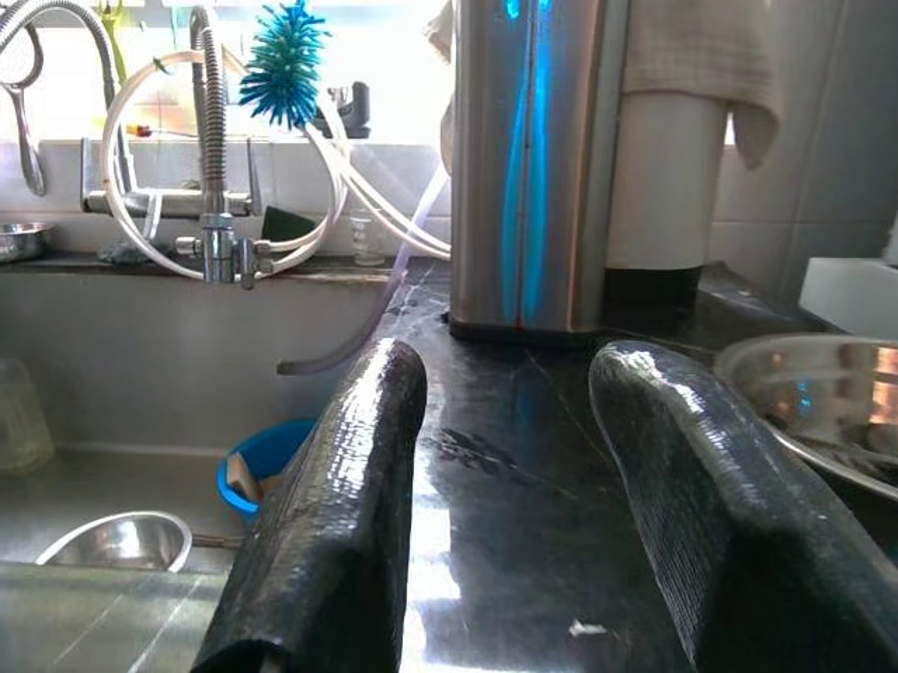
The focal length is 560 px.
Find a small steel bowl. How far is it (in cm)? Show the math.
Location: (119, 539)
Opposite edges: (65, 535), (191, 543)
Size in pixels = √((191 − 65)² + (543 − 535)²) = 126 px
Actual size ≈ 12.0 cm
Distance = focal length × actual size ÷ size in pixels = 560 × 12.0 ÷ 126 = 53.3 cm
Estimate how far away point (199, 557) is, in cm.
51.9
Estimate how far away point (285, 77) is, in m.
0.415
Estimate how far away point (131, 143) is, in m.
0.616
